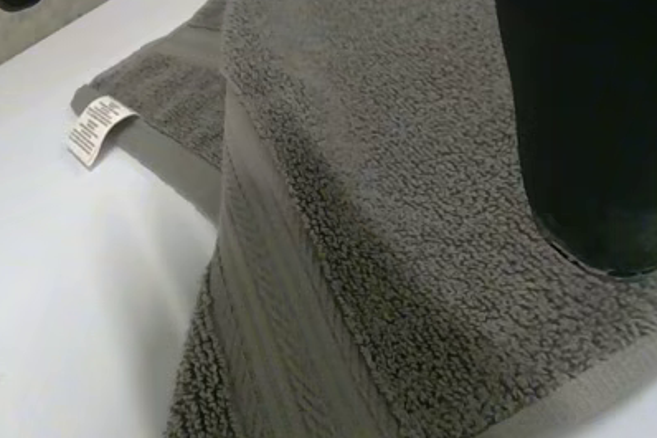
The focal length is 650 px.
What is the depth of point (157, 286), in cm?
25.6
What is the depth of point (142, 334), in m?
0.239
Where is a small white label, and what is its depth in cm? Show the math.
Position in the image: (104, 113)
Edge pixels: (74, 154), (118, 102)
Apparent span = sqrt((118 - 74)**2 + (154 - 102)**2) = 68 px
Physical span ~ 4.0 cm
Depth = focal length * physical span / apparent span = 650 * 4.0 / 68 = 38.2 cm
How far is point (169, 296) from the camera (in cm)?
24.9
